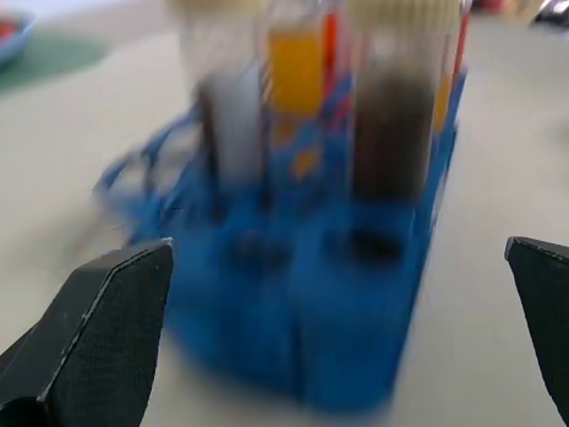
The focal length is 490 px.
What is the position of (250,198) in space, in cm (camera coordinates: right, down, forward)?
(-1.4, -0.6, 19.8)

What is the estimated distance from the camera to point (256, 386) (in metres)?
0.166

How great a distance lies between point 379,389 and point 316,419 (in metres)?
0.023

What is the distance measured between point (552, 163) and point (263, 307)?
0.783 ft

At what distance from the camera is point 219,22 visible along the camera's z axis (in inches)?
6.54

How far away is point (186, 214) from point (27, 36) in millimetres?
395

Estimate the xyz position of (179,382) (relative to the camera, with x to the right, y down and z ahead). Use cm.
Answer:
(-3.7, 5.9, 17.0)

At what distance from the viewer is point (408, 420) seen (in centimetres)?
15.5

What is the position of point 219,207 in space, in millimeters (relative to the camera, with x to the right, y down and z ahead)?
(-26, -2, 197)

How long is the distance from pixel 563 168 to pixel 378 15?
211 millimetres

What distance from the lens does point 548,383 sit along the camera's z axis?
0.282 ft

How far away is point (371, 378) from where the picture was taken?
15.8cm

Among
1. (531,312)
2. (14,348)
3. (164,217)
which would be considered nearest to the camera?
(14,348)

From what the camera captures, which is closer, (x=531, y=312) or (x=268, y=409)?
(x=531, y=312)

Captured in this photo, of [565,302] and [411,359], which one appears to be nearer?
[565,302]

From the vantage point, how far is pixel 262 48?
0.606ft

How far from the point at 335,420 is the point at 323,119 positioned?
151 mm

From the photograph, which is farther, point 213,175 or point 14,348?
point 213,175

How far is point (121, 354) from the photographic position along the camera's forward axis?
75 millimetres

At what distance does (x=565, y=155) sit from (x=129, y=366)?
0.317 metres

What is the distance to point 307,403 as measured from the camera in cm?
16.0

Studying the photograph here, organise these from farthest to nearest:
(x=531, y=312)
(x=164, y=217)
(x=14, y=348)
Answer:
1. (x=164, y=217)
2. (x=531, y=312)
3. (x=14, y=348)

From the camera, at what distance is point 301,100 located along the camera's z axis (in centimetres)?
24.7
